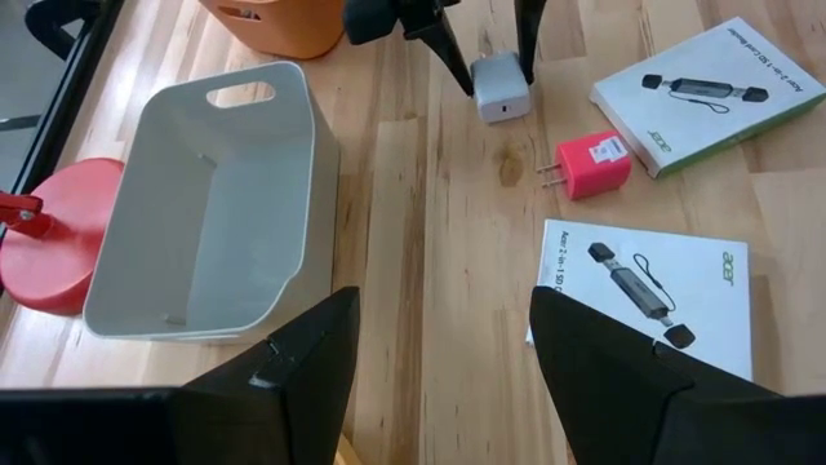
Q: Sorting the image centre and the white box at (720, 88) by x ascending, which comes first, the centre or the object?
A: the centre
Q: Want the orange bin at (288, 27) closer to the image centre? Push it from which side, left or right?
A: left
